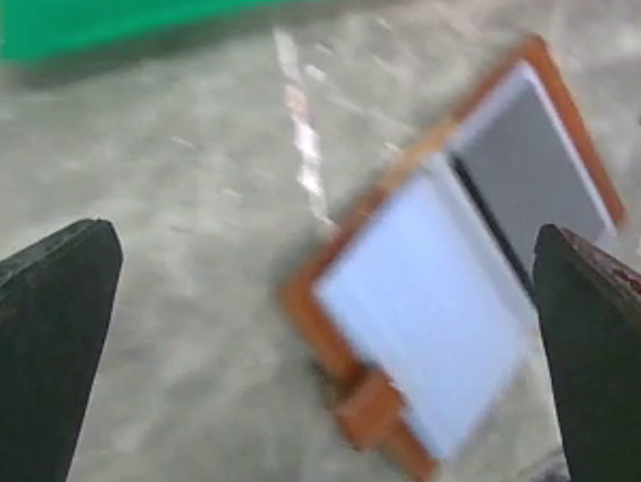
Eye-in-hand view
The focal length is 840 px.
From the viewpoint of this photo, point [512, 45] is 33.8 centimetres away.
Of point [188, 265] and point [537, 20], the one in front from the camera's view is point [188, 265].
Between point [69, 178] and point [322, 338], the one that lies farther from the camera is point [322, 338].
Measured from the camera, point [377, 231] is 30.0 centimetres away.
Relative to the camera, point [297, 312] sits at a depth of 29.0 centimetres.
